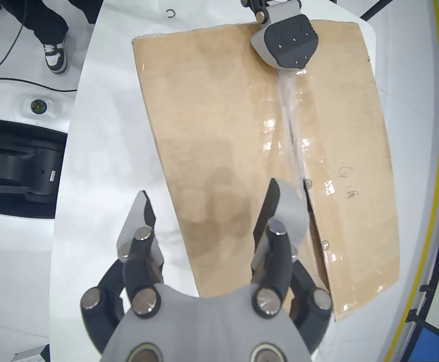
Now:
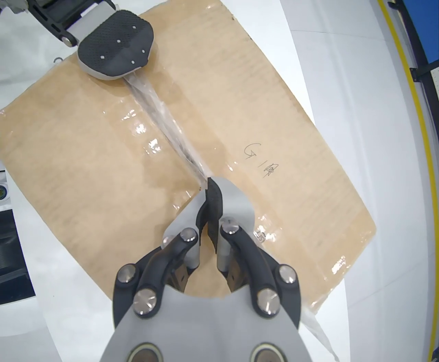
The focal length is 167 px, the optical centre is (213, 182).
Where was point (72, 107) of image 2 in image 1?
[226, 69]
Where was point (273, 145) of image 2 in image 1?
[360, 175]
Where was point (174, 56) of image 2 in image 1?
[317, 68]
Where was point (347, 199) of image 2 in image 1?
[390, 243]
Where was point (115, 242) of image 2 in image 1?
[213, 198]
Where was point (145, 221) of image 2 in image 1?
[244, 191]
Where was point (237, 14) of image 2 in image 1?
hidden
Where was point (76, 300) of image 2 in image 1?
[94, 237]
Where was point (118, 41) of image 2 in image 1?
[294, 39]
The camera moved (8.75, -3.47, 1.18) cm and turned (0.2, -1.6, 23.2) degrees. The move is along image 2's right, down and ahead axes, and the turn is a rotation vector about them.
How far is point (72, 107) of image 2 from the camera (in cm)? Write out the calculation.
Same point in image 1: (226, 69)
Lens distortion: too large to triangulate
Estimated depth ≈ 12.7 cm
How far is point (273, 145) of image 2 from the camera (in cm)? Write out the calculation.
Same point in image 1: (360, 175)
Lens distortion: too large to triangulate
Estimated depth ≈ 14.8 cm
